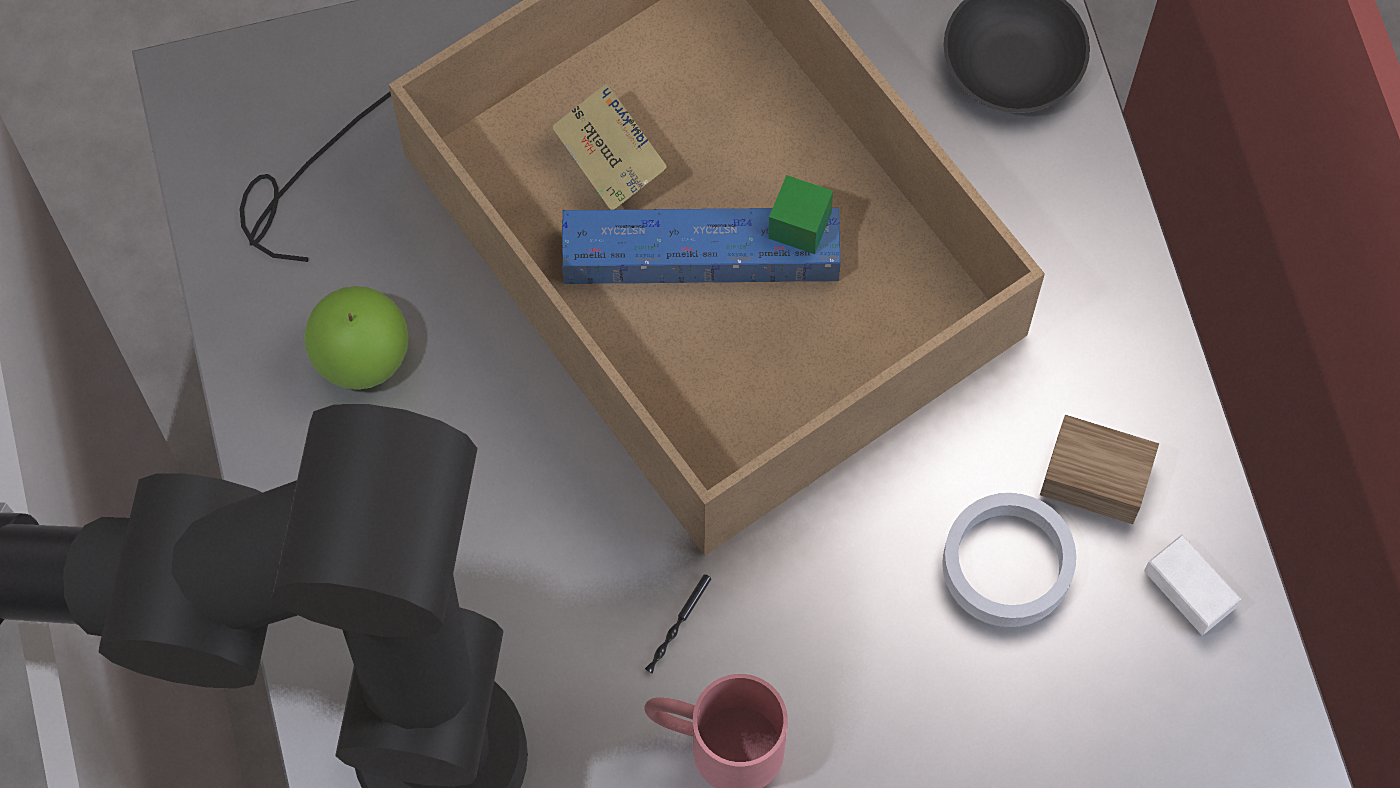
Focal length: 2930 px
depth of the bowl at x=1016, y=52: 2.29 meters.
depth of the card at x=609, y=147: 2.22 meters.
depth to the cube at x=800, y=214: 2.17 meters.
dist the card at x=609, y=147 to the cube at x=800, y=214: 0.16 meters.
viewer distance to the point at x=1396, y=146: 2.17 meters.
